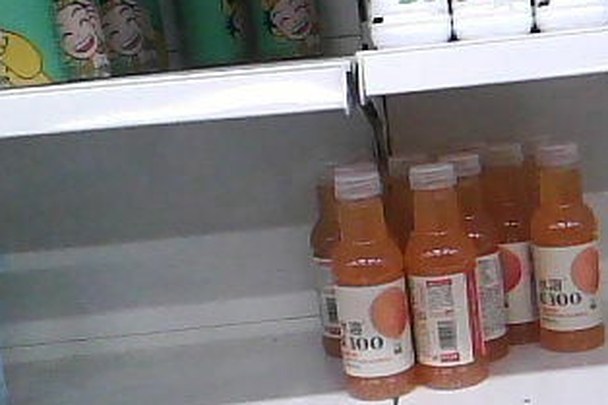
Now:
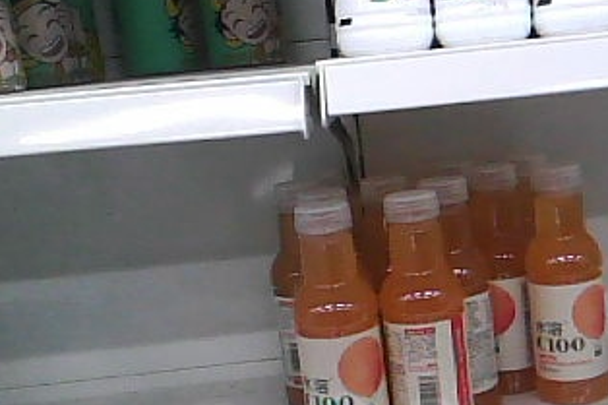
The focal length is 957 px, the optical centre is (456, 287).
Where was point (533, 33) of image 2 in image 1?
[535, 29]
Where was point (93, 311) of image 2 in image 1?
[155, 272]
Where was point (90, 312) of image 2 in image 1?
[152, 274]
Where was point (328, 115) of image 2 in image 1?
[365, 96]
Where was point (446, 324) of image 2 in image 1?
[461, 277]
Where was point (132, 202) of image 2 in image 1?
[190, 177]
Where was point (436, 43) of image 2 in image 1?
[454, 37]
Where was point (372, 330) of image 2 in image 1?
[398, 281]
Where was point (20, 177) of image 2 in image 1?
[94, 155]
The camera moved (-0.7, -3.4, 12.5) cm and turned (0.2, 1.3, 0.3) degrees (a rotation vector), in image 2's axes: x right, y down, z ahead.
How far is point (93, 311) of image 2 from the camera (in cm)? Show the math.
In image 1: (155, 272)
Lens distortion: small
Corrected for the turn = (155, 272) rotated by (-0.2, -1.3, -0.3) degrees = (131, 277)
Disparity in x = 131 - 93 = 38 px
Pixels from centre = 131 - 456 = -325 px
Depth = (focal length × move right - pixels from centre × move ahead) / disparity = (957 × (-0.7) - (-325) × 12.5) / 38 = (-669.9 - (-4062.5)) / 38 = 3392.6 / 38 = 89.3 cm
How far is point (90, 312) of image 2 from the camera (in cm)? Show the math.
In image 1: (152, 274)
Lens distortion: small
Corrected for the turn = (152, 274) rotated by (-0.2, -1.3, -0.3) degrees = (128, 279)
Disparity in x = 128 - 90 = 38 px
Pixels from centre = 128 - 456 = -328 px
Depth = (focal length × move right - pixels from centre × move ahead) / disparity = (957 × (-0.7) - (-328) × 12.5) / 38 = (-669.9 - (-4100)) / 38 = 3430.1 / 38 = 90.3 cm
